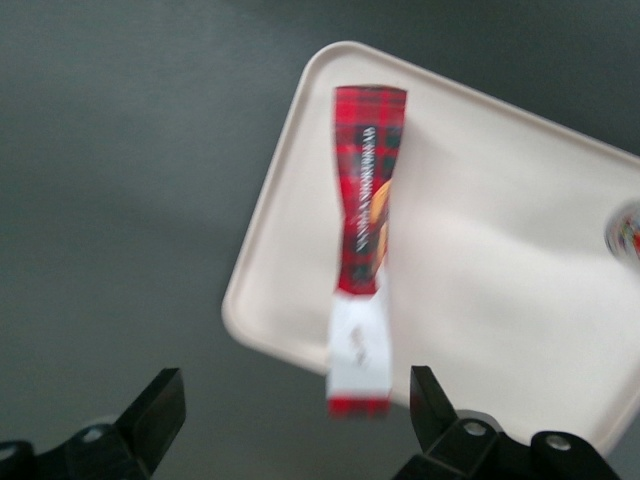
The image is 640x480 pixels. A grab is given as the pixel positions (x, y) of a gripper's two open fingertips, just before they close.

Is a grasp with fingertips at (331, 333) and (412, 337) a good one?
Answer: No

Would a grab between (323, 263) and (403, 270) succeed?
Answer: Yes

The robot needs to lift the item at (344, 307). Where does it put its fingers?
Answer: [[327, 248], [399, 250]]

